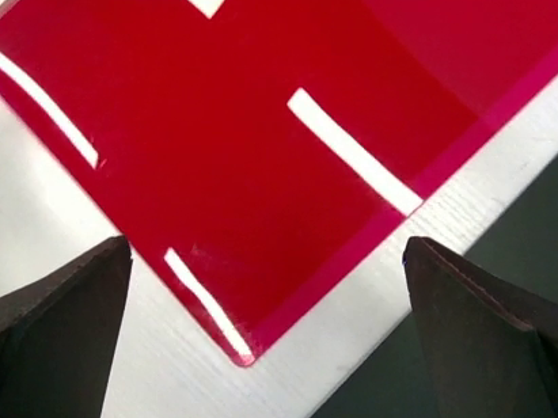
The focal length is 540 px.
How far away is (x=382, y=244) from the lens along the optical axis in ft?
0.905

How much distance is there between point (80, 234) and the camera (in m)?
0.289

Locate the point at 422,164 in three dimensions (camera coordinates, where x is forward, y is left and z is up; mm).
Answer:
(275, -74, 23)

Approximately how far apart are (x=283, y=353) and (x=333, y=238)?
0.210 feet

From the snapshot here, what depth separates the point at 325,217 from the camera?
278mm

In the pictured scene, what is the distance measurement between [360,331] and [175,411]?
10.4 centimetres

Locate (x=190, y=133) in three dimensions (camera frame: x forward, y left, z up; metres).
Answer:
(0.286, 0.048, 0.041)

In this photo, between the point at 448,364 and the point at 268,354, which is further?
the point at 268,354

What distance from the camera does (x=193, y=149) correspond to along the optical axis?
28.5cm

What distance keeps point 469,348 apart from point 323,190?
0.178m

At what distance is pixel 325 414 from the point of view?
275 millimetres

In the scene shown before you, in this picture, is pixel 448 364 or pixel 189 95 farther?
pixel 189 95

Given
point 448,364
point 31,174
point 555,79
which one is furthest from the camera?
point 31,174

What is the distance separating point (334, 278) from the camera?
27.7 cm

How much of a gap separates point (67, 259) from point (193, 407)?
0.338 feet

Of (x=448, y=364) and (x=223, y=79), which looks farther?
(x=223, y=79)

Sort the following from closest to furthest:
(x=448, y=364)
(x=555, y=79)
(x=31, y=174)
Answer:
(x=448, y=364)
(x=555, y=79)
(x=31, y=174)

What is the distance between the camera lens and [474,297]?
101 mm

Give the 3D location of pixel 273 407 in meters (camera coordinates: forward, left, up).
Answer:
(0.278, 0.003, -0.100)

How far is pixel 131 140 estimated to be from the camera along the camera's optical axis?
0.288 m

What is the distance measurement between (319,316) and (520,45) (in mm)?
175

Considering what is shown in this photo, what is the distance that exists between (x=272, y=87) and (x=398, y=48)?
0.230ft

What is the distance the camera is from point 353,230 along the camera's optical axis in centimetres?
27.7
